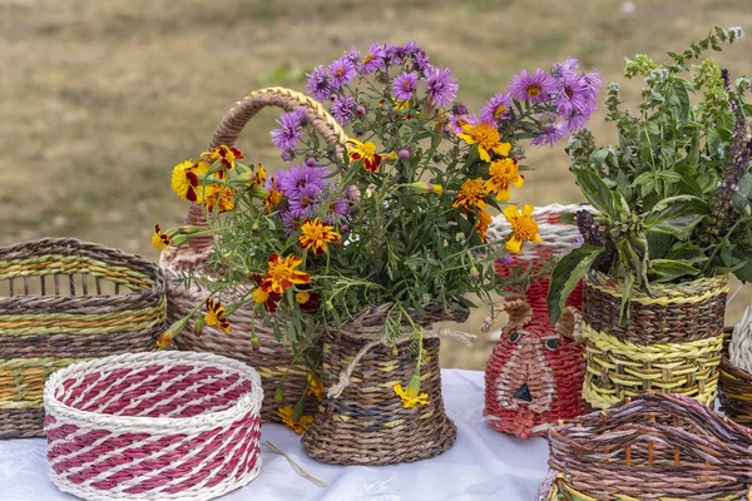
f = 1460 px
how far away is the wicker basket rim seen at (154, 420) from the camera in this shot
In feet, please. Leave out the unit. 4.5
For the red woven figure seen at (534, 365), is its width over 0.6 feet? Reply YES or NO. NO
Is the flower bouquet seen at (370, 234) small enough across to fit a 3 feet opening? Reply YES or NO. YES
